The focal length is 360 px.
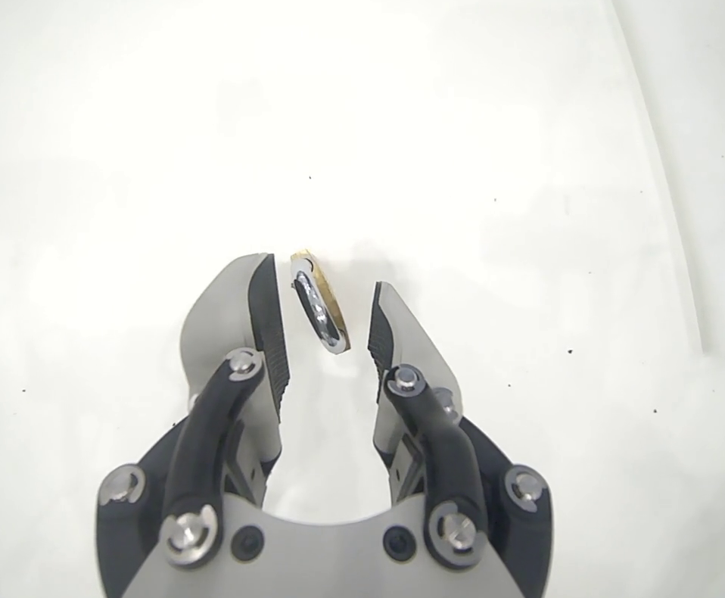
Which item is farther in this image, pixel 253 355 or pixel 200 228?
pixel 200 228

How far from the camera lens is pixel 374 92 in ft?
0.572

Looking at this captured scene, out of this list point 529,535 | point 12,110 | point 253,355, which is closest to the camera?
point 529,535

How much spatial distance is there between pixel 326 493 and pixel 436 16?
24.8 centimetres

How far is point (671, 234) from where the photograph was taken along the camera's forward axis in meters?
0.187

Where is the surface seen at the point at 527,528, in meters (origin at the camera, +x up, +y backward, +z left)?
(-0.043, -0.070, -0.031)

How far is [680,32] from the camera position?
178mm

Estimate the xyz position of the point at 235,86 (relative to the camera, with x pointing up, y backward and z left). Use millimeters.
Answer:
(106, -171, 63)

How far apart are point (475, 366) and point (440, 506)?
13.2 cm

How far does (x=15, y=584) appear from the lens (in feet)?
0.607

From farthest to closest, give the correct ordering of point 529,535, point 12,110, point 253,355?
point 12,110 → point 253,355 → point 529,535

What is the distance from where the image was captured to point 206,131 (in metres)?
0.172

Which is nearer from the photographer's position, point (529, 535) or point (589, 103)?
point (529, 535)

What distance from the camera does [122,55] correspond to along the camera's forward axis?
0.545 feet

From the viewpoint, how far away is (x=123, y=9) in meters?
0.164

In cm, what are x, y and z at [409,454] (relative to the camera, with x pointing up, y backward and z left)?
(-3.4, -8.1, -1.0)

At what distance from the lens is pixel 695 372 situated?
194mm

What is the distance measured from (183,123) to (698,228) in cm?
26.6

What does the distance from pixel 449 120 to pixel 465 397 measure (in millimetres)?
138

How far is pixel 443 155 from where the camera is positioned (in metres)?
0.178

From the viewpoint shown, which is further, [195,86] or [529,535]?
[195,86]

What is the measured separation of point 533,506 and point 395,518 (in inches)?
1.17

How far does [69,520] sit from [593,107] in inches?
14.00
